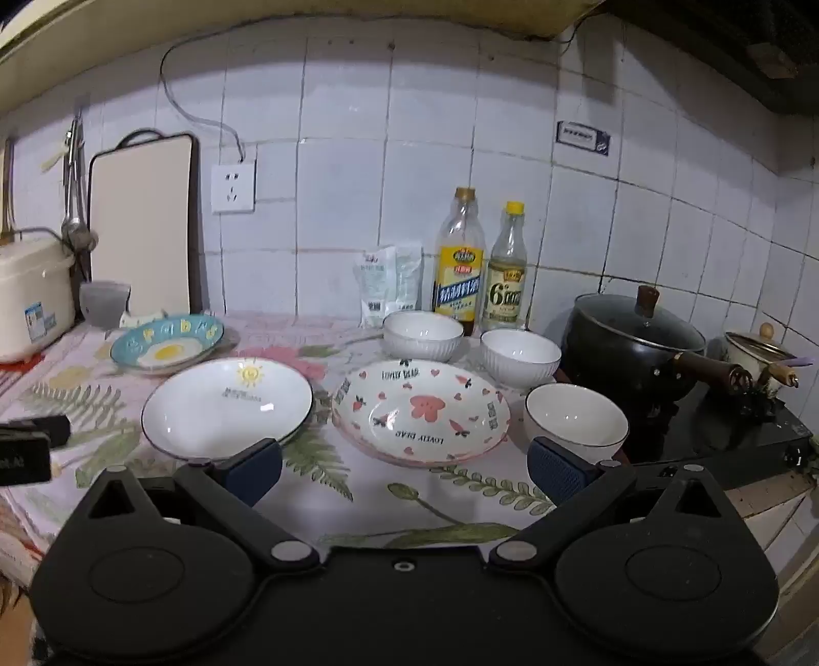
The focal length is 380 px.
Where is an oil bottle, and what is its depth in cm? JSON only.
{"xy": [456, 290], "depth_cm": 64.6}
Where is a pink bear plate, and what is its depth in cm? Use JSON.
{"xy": [410, 412], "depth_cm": 44.9}
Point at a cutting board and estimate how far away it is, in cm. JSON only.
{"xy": [143, 186], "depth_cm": 55.1}
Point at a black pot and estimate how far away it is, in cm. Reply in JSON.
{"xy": [629, 350], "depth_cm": 48.0}
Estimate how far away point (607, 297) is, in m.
0.609
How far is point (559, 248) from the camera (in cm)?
68.0
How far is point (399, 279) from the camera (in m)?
0.663
